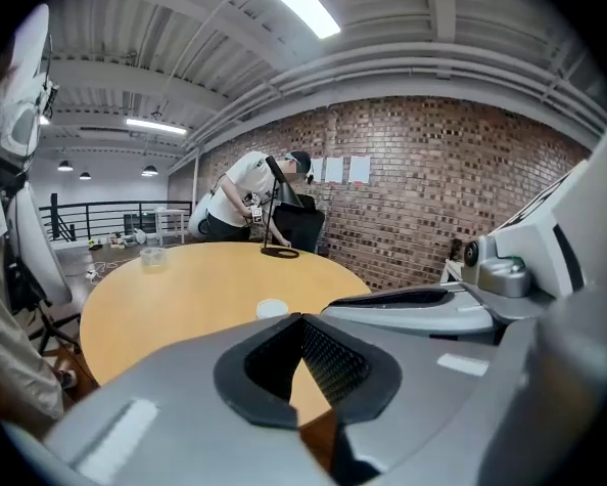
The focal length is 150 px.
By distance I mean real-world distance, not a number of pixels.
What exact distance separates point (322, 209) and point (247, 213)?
1.034 metres

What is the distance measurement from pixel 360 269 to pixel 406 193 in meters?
0.939

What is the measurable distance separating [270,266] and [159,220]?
3.868 m

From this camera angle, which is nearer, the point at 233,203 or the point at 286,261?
the point at 286,261

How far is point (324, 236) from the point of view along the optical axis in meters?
1.893

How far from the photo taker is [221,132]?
308.6 centimetres

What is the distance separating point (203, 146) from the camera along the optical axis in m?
3.733

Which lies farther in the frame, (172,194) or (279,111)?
(172,194)

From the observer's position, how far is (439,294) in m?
0.092

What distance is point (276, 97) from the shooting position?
5.744 ft

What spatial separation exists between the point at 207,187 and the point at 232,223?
11.255 ft

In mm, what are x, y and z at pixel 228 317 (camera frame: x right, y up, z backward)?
(-181, -181, -330)

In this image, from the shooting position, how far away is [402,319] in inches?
2.80

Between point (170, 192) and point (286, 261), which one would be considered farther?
point (170, 192)

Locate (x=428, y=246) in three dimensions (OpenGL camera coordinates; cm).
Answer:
(121.4, -3.3, -126.5)

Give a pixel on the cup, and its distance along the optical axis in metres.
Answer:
(272,308), 0.268 metres

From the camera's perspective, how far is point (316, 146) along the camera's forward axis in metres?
1.805

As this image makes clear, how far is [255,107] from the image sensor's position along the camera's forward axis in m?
2.033
